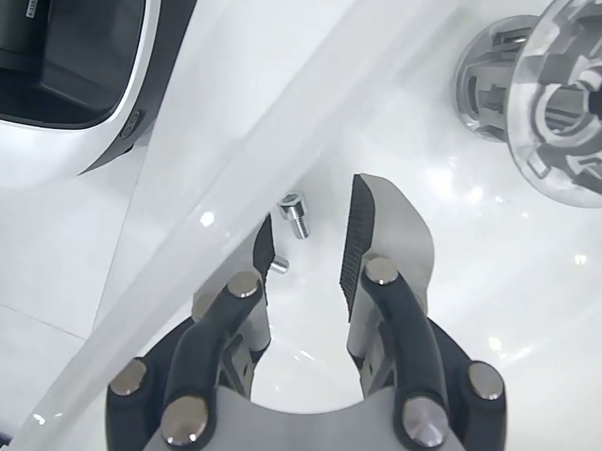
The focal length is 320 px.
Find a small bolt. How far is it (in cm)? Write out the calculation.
Location: (295, 212)
Edge pixels: (288, 193), (303, 239)
Size in pixels = √((303 − 288)² + (239 − 193)²) = 48 px
Real size ≈ 2.3 cm
Distance from the camera = focal length × real size / size in pixels = 320 × 2.3 / 48 = 15.3 cm
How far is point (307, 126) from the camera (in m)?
0.131
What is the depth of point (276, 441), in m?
0.055
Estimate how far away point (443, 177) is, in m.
0.138
